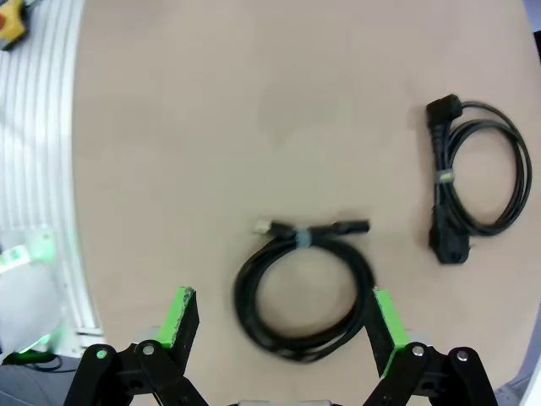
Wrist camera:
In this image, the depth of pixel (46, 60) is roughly 38.1 centimetres.
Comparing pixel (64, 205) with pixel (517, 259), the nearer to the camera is pixel (517, 259).
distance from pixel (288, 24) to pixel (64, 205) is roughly 41.9 centimetres
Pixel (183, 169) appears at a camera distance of 27.1 centimetres.
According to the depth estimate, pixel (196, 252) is 28.0 centimetres from the camera.
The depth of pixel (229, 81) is 26.4 centimetres.
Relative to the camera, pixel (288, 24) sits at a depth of 25.9 centimetres.
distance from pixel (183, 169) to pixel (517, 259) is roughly 41.3 centimetres
